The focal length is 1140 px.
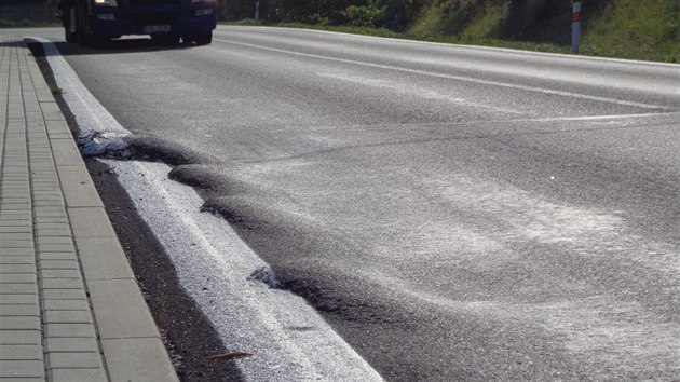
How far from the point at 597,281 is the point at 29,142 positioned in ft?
16.5

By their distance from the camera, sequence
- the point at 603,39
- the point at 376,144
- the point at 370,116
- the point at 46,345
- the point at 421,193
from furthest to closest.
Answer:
the point at 603,39
the point at 370,116
the point at 376,144
the point at 421,193
the point at 46,345

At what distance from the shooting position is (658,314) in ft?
14.2

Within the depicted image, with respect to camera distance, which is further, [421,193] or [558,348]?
[421,193]

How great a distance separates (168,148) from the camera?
28.1ft

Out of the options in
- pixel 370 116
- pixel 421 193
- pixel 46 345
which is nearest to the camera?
pixel 46 345

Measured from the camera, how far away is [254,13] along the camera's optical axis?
54.2m

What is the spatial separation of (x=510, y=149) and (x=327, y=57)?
11.6 metres

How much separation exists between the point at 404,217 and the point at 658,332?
7.57 feet

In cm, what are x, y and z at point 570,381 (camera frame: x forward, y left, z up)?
(368, -75, -62)

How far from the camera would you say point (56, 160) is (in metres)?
7.75

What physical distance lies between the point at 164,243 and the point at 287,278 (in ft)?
3.36

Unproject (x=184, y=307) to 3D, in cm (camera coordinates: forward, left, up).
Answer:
(461, 63, -47)

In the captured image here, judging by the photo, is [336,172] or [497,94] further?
[497,94]

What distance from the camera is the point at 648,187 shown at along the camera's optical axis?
6.77 metres

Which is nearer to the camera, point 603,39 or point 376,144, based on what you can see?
point 376,144

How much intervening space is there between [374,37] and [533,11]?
19.8 ft

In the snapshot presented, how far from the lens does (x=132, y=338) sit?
4.03 metres

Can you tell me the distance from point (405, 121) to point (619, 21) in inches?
750

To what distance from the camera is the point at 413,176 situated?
7.42 metres

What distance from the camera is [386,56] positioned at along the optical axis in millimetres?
19547

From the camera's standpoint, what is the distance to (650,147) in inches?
319

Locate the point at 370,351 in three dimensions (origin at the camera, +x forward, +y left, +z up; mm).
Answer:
(4035, -109, -570)
